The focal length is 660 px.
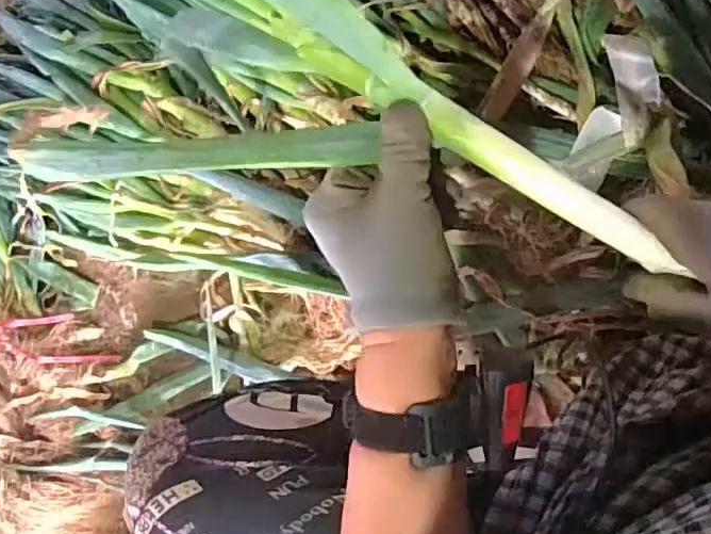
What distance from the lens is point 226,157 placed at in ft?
1.16

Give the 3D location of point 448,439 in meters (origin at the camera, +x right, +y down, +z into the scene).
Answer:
(0.049, 0.091, 0.337)

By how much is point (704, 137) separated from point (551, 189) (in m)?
0.33

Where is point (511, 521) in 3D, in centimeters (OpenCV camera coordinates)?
(9.8, 16.5, 39.2)

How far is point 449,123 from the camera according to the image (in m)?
0.33

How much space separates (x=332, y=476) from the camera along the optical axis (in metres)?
0.40

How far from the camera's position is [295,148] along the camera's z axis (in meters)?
0.35

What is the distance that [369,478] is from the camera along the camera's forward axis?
34.1 cm

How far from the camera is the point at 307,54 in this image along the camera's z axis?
353 millimetres

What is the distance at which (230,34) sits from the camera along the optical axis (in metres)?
0.41

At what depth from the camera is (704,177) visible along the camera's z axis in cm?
53.5

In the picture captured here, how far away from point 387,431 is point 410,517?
49 mm

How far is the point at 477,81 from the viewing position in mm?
646

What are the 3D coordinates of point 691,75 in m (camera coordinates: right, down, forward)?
(0.305, -0.191, 0.542)
